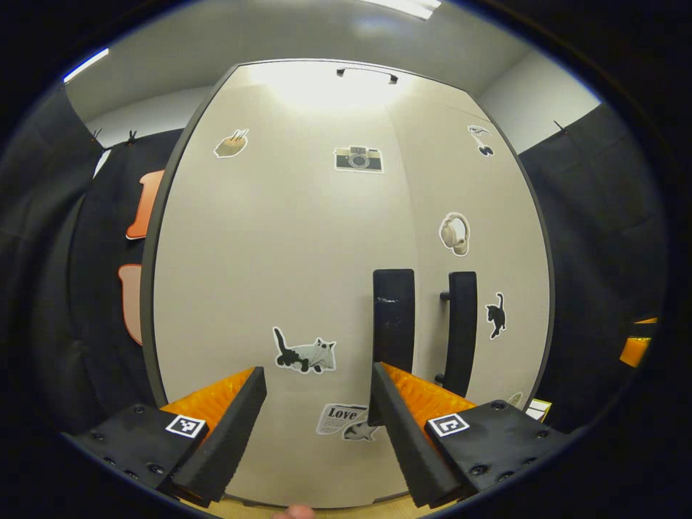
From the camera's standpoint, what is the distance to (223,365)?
5.90 inches

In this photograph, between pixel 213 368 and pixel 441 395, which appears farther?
pixel 213 368

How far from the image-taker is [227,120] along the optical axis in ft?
0.683

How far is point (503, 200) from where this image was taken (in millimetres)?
238

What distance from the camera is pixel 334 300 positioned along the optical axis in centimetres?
17.8

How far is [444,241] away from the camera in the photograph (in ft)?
0.676

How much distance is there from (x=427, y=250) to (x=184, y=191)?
0.796 feet

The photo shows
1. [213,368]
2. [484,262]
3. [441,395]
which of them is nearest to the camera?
[441,395]

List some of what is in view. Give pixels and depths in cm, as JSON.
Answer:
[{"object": "beige shoe cabinet", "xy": [290, 238], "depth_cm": 18.4}]

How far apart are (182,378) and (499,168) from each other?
0.469 m

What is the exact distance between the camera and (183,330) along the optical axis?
15.0 centimetres

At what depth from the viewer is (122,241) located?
503 millimetres

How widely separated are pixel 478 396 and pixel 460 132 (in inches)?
15.20

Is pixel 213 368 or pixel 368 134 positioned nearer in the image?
pixel 213 368

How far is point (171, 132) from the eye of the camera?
630 mm

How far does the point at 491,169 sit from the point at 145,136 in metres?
1.229

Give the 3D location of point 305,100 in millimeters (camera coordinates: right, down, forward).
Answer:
(-45, -240, 234)

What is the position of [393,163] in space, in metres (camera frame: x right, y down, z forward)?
(0.053, -0.113, 0.220)
